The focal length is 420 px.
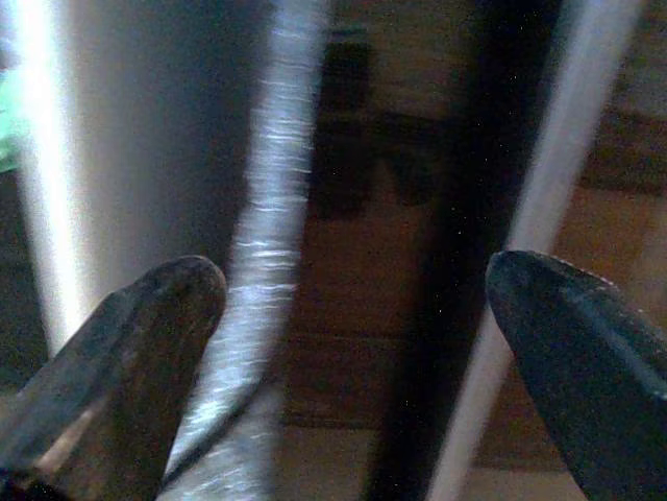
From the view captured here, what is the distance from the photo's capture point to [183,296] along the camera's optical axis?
0.260 ft

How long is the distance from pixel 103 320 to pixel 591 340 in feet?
0.249

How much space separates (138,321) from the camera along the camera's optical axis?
0.216ft

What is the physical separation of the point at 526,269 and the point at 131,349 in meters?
0.075

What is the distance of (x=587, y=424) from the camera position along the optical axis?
0.217 feet

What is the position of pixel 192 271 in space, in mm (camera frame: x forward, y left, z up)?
(87, 29, -6)

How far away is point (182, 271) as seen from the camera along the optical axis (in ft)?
0.277

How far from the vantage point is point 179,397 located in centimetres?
7.7

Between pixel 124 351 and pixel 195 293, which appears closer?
pixel 124 351

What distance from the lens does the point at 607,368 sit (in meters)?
0.061

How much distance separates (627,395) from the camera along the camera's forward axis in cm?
5.7

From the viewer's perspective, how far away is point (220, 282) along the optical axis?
0.102 m

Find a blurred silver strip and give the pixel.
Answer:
[265, 230]

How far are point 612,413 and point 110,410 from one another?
7.2cm

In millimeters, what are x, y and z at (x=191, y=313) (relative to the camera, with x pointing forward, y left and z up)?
(82, 27, -13)

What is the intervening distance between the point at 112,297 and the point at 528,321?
0.255 ft
